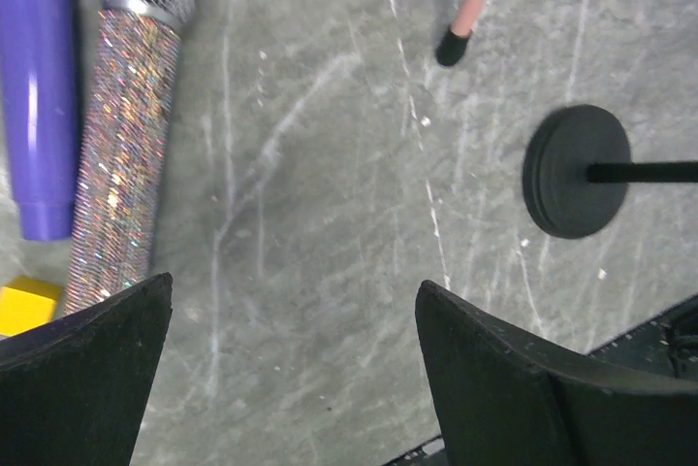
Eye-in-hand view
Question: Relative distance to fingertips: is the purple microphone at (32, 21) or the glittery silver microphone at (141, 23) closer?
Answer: glittery silver microphone

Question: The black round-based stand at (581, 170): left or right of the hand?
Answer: right

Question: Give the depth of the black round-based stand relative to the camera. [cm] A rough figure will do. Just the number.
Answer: 35

